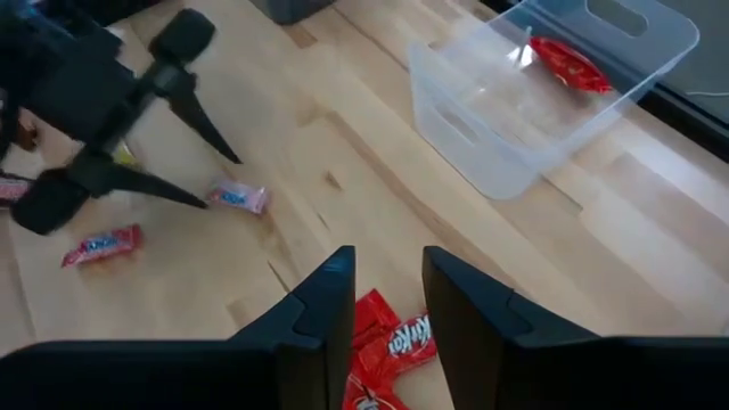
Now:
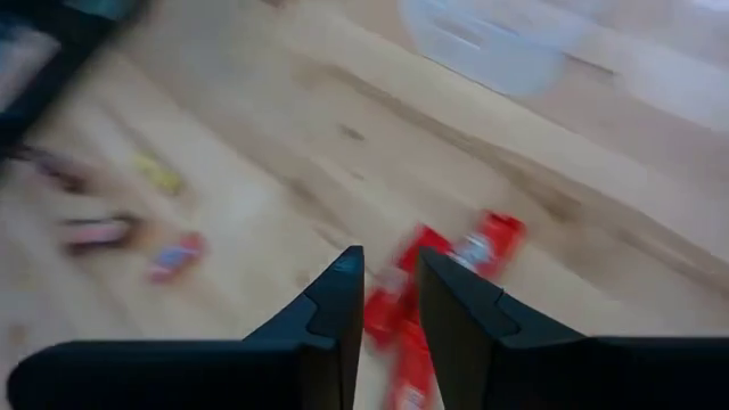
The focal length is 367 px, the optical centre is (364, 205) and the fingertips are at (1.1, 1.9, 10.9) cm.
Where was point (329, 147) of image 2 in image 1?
[306, 187]
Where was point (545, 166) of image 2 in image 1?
[501, 270]
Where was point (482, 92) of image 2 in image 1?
[464, 185]
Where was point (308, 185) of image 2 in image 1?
[273, 215]
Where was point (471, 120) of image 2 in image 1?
[447, 206]
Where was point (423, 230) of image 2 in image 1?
[371, 294]
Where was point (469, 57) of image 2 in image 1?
[463, 151]
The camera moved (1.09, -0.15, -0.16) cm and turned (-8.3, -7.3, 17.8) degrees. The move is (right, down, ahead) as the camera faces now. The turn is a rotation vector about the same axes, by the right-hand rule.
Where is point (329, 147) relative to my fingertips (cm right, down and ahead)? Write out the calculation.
In image 1: (306, 187)
Lens distortion: small
Corrected for the turn = (306, 187) rotated by (8.3, 7.3, -17.8) degrees = (341, 146)
Disparity in x = 341 - 329 = 12 px
Pixels from centre = 341 - 364 = -23 px
Depth = (focal length × move right - pixels from centre × move ahead) / disparity = (367 × 1.09 - (-23) × (-0.16)) / 12 = (400.03 - 3.68) / 12 = 396.35 / 12 = 33.0 cm
Right of the camera = (x - centre x) × depth / focal length = (329 - 364) × 33.0 / 367 = -3.1 cm
Down from the camera = (y - centre y) × depth / focal length = (147 - 205) × 33.0 / 367 = -5.2 cm
Offset = (right, down, depth) - fingertips = (-3.1, -5.2, 33.0) - (1.1, 1.9, 10.9) = (-4.2, -7.1, 22.1) cm
Between the fingers? no
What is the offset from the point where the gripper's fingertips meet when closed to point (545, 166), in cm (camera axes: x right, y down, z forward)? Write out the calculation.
In image 1: (501, 270)
Lens distortion: small
Corrected for the turn = (501, 270) rotated by (8.3, 7.3, -17.8) degrees = (561, 165)
Disparity in x = 561 - 545 = 16 px
Pixels from centre = 561 - 364 = 197 px
Depth = (focal length × move right - pixels from centre × move ahead) / disparity = (367 × 1.09 - 197 × (-0.16)) / 16 = (400.03 - (-31.52)) / 16 = 431.55 / 16 = 27.0 cm
Right of the camera = (x - centre x) × depth / focal length = (545 - 364) × 27.0 / 367 = 13.3 cm
Down from the camera = (y - centre y) × depth / focal length = (166 - 205) × 27.0 / 367 = -2.9 cm
Offset = (right, down, depth) - fingertips = (13.3, -2.9, 27.0) - (1.1, 1.9, 10.9) = (12.2, -4.8, 16.1) cm
Between the fingers? no
